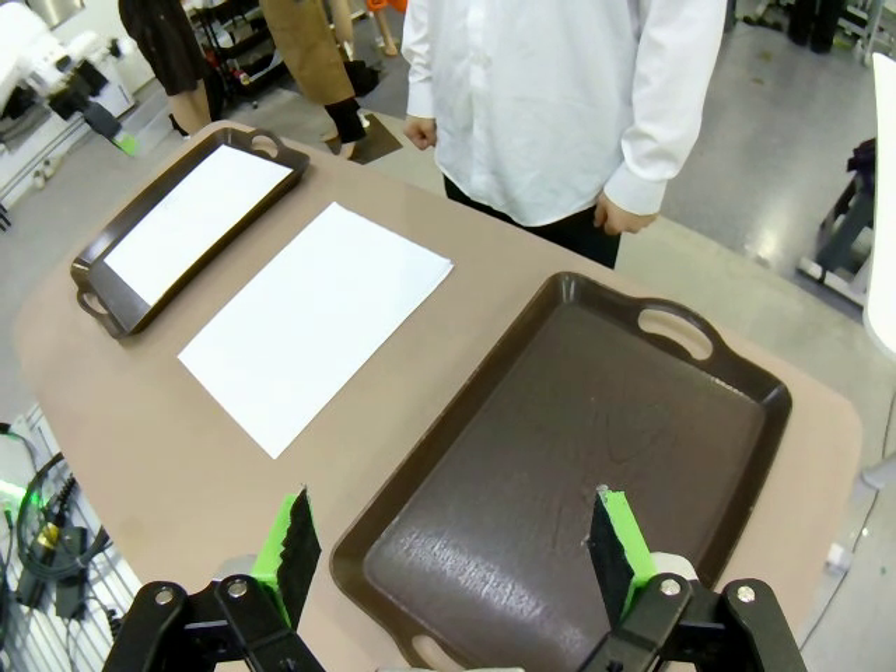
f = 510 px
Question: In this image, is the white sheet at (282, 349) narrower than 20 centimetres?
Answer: Nope

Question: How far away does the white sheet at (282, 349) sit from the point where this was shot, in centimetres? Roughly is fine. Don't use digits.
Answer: Sixty centimetres

